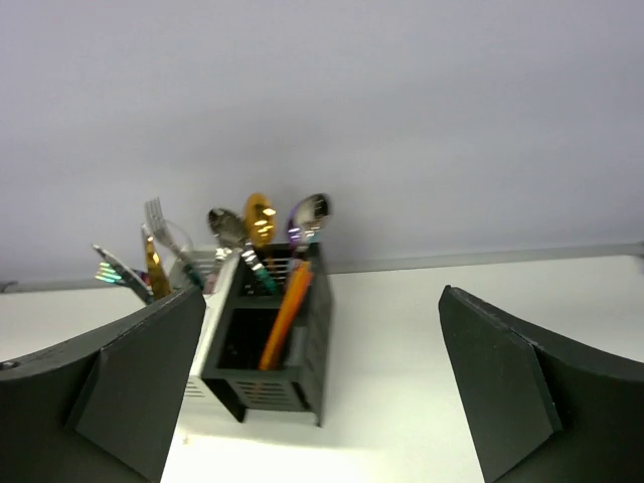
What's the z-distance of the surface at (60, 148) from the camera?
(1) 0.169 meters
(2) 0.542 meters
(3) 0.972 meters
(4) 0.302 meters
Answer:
2
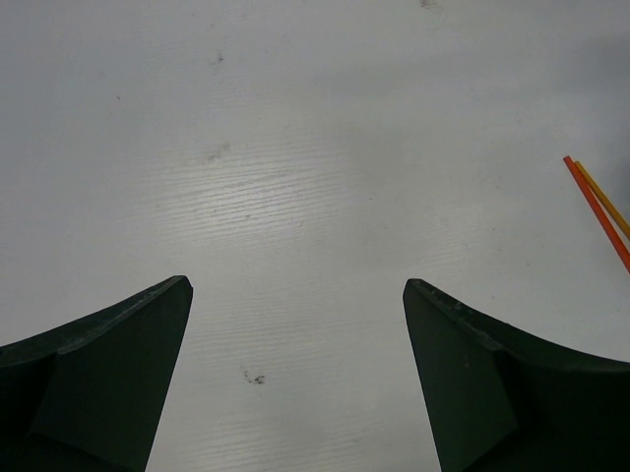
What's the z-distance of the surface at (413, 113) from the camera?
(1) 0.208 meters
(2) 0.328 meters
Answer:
2
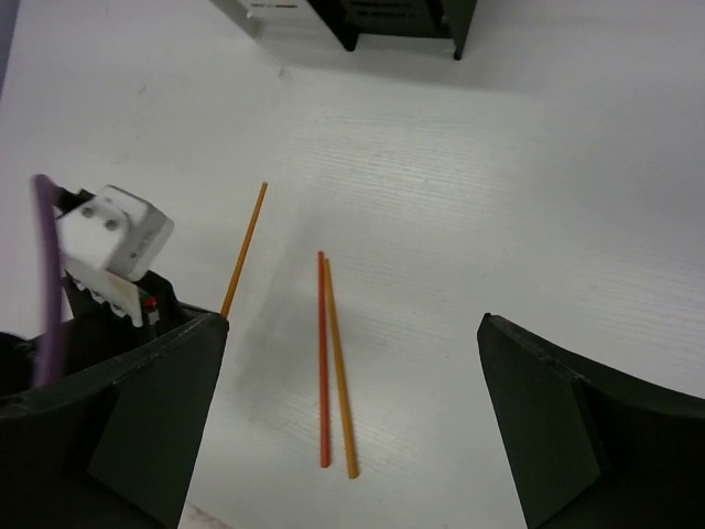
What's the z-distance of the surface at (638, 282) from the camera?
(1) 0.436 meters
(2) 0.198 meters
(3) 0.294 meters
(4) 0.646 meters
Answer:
3
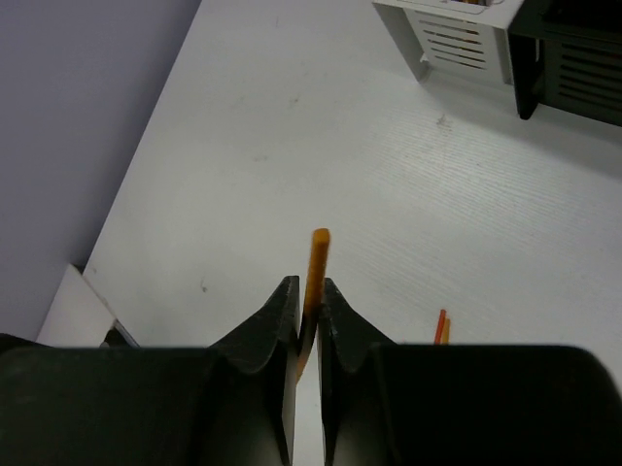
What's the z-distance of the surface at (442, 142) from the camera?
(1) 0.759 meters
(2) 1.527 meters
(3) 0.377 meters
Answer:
3
